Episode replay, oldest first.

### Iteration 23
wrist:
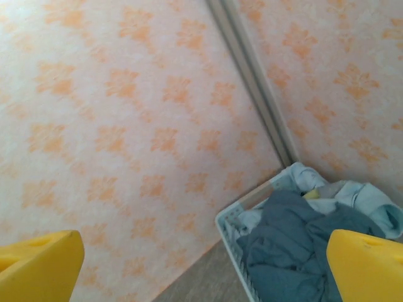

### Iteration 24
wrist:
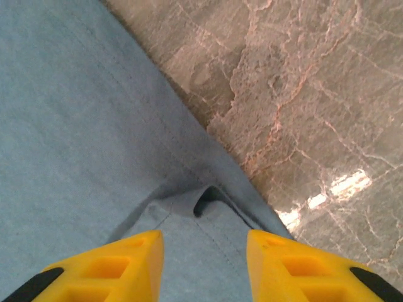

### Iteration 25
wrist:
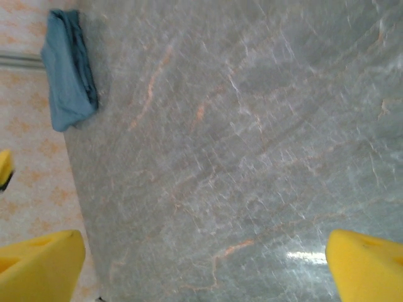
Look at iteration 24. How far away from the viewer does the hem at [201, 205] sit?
approx. 111 millimeters
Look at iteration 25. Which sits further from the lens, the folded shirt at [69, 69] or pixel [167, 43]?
the folded shirt at [69, 69]
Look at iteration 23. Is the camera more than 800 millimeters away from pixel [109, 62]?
nope
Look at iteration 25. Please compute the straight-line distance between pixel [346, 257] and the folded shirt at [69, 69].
approx. 555 millimeters
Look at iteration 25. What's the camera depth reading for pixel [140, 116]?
approx. 409 millimeters
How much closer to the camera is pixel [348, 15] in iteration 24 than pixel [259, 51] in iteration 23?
364 millimeters
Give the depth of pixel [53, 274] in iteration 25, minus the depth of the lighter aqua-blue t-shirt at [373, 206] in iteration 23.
-297 millimeters
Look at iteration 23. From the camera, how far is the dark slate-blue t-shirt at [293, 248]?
approx. 402 millimeters
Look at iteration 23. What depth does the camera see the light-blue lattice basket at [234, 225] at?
approx. 507 millimeters
